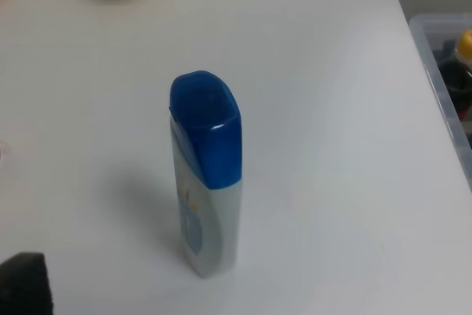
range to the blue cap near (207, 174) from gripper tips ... 16.4 centimetres.
